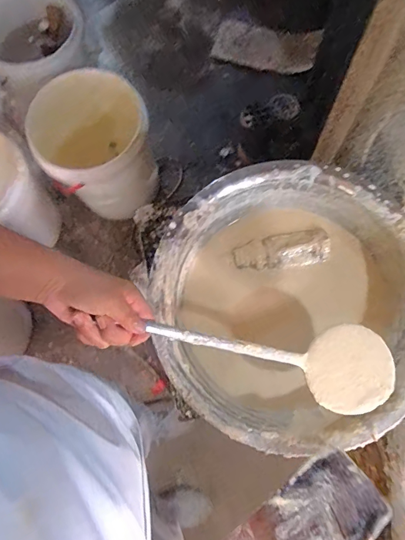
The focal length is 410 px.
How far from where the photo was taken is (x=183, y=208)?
0.638 meters

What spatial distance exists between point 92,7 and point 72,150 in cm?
48.8

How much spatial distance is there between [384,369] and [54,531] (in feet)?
1.422

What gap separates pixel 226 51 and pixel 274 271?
0.946m

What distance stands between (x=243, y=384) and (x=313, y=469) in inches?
7.31

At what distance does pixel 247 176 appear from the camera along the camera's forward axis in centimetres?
65.1

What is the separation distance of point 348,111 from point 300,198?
0.216 metres

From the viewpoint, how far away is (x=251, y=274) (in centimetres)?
69.7

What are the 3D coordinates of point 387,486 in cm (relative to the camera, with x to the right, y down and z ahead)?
(48.6, 56.9, 107.5)

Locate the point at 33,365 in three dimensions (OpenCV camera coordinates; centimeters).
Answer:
(-17.3, 9.8, 43.1)

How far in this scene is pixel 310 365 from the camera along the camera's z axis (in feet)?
1.777

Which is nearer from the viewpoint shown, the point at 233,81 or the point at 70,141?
the point at 70,141

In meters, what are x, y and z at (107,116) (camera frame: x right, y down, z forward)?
(-0.267, -0.434, 1.169)

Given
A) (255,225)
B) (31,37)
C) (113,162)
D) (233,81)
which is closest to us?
(255,225)

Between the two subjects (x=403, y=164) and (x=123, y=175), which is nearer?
(x=403, y=164)

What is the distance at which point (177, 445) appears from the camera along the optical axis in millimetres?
1123

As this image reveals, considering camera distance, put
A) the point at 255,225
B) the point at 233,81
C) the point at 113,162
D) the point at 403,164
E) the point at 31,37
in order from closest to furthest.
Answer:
the point at 403,164 → the point at 255,225 → the point at 113,162 → the point at 31,37 → the point at 233,81

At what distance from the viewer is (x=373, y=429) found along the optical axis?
1.785ft

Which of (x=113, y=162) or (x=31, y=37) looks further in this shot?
(x=31, y=37)

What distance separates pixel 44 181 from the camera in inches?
48.93

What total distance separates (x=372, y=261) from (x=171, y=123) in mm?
881

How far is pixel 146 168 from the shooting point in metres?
1.159

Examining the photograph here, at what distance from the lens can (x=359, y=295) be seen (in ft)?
2.242
